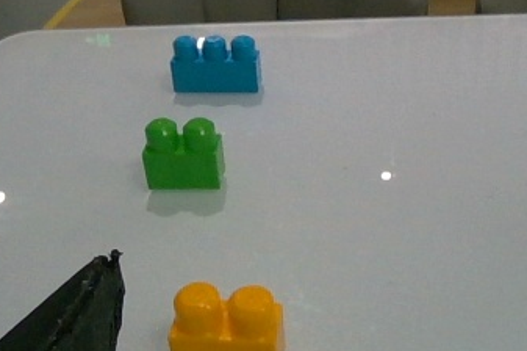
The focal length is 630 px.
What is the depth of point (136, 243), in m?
0.49
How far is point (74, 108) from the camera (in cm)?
68.8
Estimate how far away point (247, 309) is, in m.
0.35
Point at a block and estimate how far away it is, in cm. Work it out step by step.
Location: (224, 340)
Opposite edges: (171, 329), (283, 337)
Size in the image = √((283 - 171)² + (337 - 329)²) = 112 px
Physical size ≈ 6.5 cm
Distance = focal length × physical size / size in the image = 630 × 6.5 / 112 = 36.6 cm
